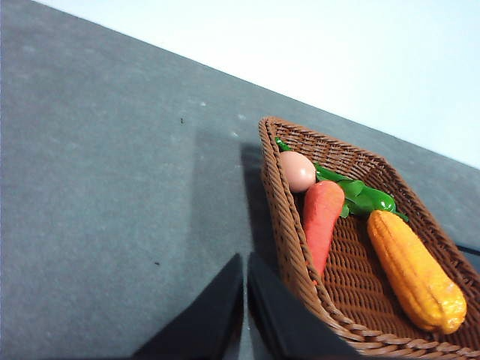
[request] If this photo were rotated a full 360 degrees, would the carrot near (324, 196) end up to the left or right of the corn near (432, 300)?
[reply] left
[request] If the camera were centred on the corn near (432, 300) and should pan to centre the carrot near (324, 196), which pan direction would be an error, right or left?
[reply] right
